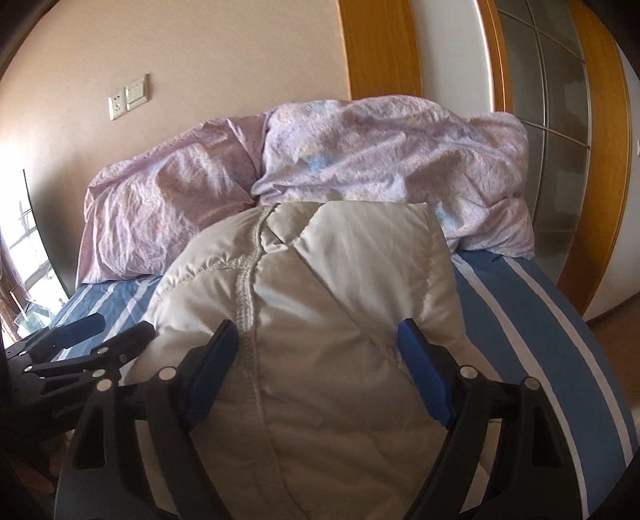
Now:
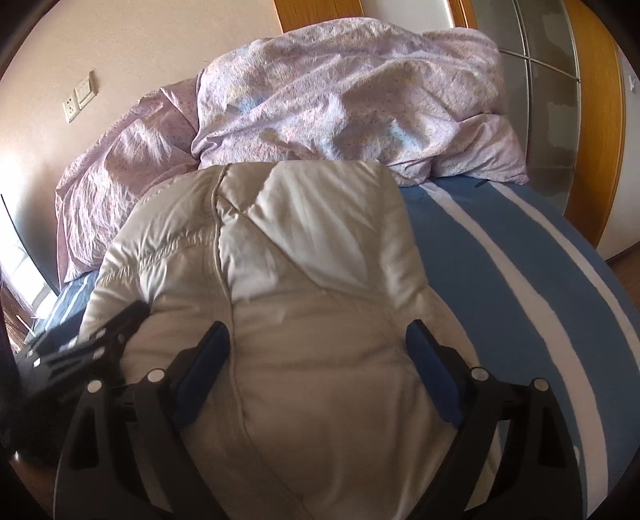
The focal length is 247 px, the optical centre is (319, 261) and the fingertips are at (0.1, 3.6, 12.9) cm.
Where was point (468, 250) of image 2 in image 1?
[485, 316]
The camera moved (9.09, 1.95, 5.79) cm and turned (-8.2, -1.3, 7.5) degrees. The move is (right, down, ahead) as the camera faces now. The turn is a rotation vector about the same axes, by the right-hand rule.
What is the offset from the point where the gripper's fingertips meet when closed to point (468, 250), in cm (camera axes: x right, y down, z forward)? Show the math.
Same point in image 1: (485, 316)
Lens distortion: too large to triangulate
Depth by eye: about 23.3 cm
Right of the camera: about 16.2 cm
Down from the camera: about -1.2 cm
From the fingertips = (right, down, depth) - fingertips = (16.2, -1.2, 23.3) - (0.1, 3.6, 12.9) = (16.1, -4.8, 10.4) cm
Is that point where the fingertips would close? no
